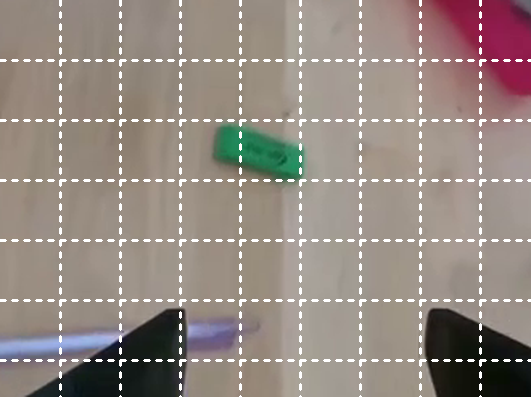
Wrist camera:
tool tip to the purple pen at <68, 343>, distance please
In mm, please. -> 132
